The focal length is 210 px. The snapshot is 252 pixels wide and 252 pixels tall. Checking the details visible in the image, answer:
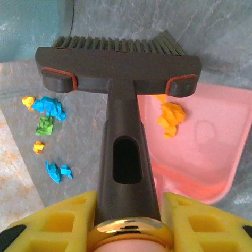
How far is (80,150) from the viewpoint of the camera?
459 mm

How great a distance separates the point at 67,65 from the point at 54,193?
1.909 ft

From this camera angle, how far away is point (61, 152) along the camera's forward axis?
530mm

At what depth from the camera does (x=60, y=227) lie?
0.073 meters

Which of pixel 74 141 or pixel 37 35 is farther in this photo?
pixel 74 141

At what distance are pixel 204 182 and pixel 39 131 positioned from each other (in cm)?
40.3

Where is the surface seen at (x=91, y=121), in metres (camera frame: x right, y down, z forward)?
(-0.064, -0.009, 0.395)

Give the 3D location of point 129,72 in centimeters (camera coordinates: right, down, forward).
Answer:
(0.2, -4.2, 16.2)

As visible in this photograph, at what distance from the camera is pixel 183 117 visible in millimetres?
243

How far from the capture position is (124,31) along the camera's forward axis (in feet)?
0.911

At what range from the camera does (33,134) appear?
64.2 cm

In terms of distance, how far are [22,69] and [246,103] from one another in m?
0.555

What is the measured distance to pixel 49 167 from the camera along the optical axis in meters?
0.571

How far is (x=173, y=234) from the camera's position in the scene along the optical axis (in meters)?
0.066

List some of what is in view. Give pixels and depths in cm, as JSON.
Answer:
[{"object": "brush", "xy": [118, 68], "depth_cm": 16.5}]

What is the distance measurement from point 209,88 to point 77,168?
36.9 cm

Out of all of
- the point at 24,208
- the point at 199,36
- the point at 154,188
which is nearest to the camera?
the point at 154,188
